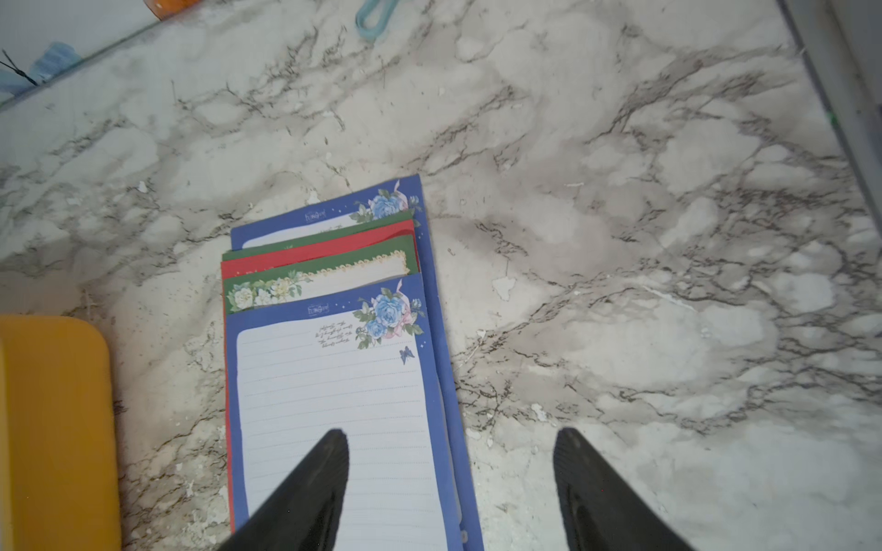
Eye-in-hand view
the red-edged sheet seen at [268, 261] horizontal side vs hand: left
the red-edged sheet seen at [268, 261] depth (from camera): 25.3cm
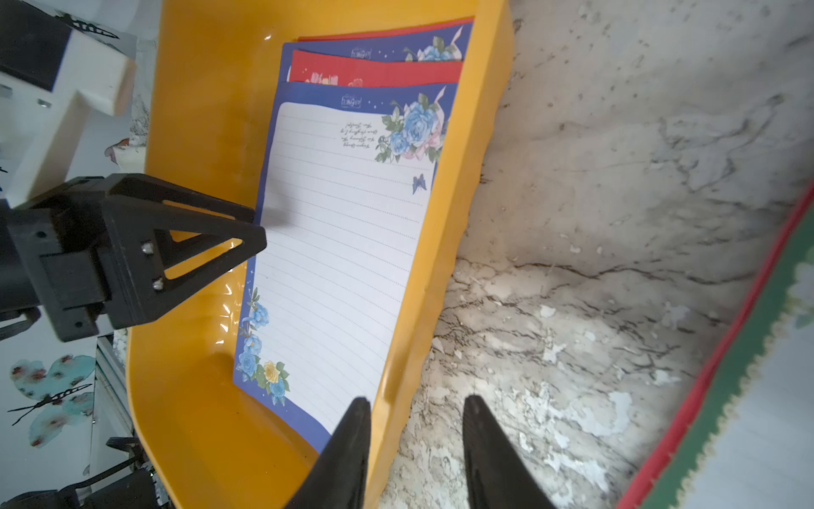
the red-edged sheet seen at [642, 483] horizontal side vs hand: right
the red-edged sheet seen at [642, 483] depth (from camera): 11.9cm
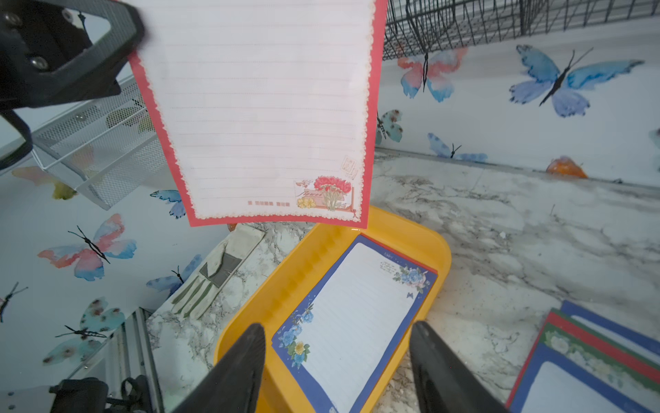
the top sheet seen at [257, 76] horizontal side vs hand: left
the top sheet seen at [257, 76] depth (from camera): 14.6cm
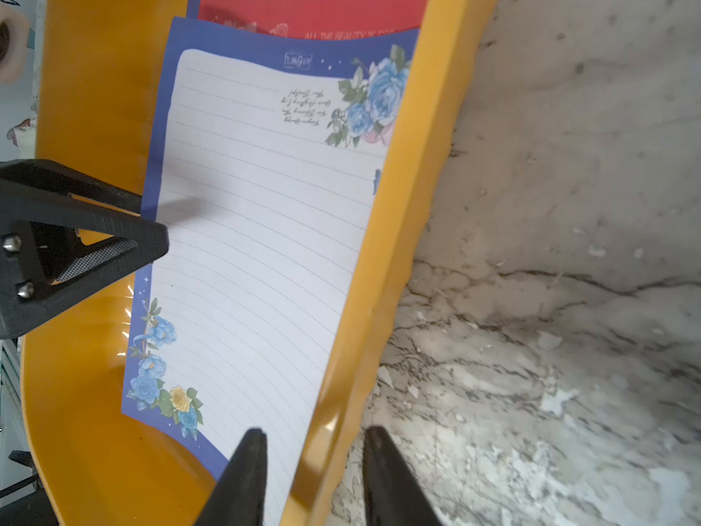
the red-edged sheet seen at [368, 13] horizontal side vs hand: right
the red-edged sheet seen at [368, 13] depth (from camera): 14.2cm
